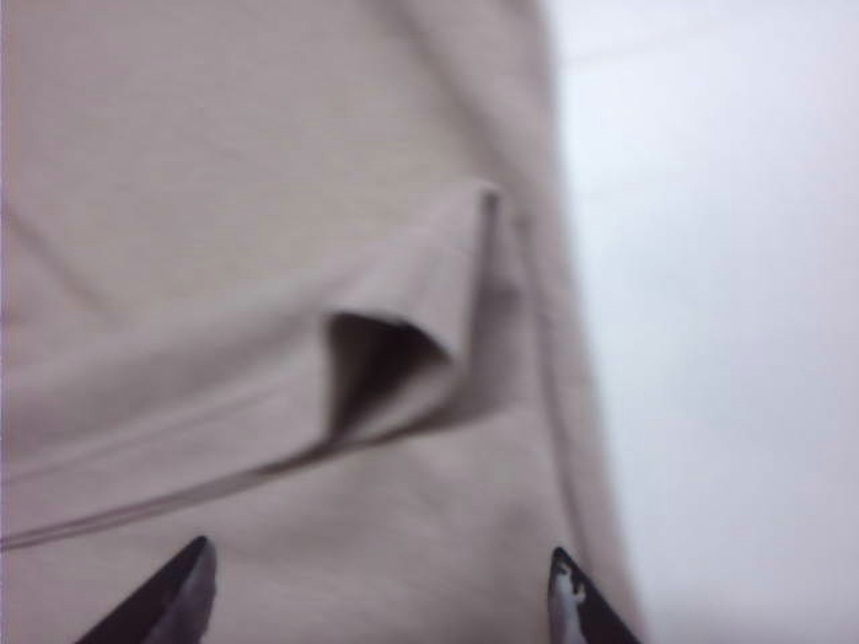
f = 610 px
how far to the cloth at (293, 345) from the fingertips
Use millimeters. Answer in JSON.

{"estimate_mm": 95}

